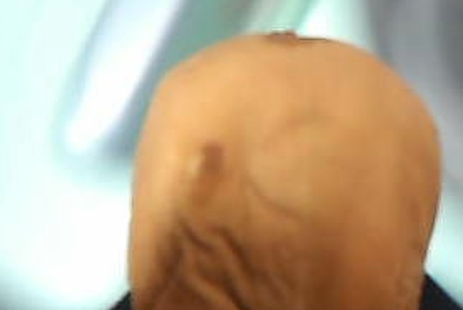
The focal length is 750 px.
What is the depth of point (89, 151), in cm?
21.1
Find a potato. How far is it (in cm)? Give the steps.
Position in the image: (283, 250)
Opposite edges: (129, 274), (422, 274)
Apparent size = 422 - 129 = 293 px
Physical size ≈ 3.4 cm
Depth = focal length * physical size / apparent size = 750 * 3.4 / 293 = 8.7 cm
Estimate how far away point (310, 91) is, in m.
0.085
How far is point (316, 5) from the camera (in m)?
0.256
